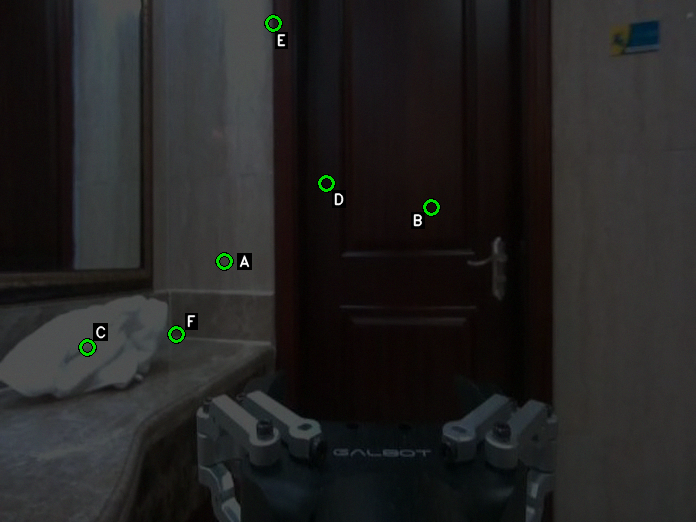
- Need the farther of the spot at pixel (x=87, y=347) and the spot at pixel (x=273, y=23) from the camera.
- the spot at pixel (x=273, y=23)
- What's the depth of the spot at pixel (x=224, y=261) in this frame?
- ~115.5 cm
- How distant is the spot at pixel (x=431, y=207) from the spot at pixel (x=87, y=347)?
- ~95.1 cm
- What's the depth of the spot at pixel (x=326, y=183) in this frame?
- ~121.1 cm
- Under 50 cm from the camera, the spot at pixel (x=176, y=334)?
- no
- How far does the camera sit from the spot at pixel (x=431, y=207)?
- ~116.3 cm
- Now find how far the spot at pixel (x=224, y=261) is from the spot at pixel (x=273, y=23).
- ~59.0 cm
